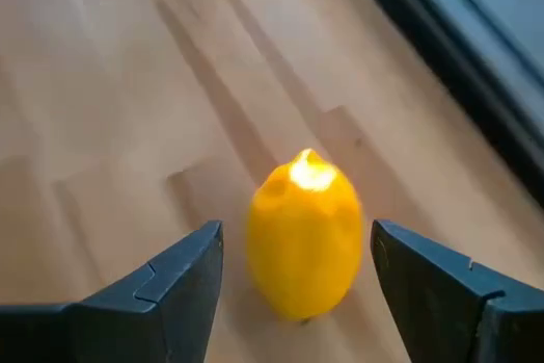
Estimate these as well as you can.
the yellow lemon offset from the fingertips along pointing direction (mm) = 22
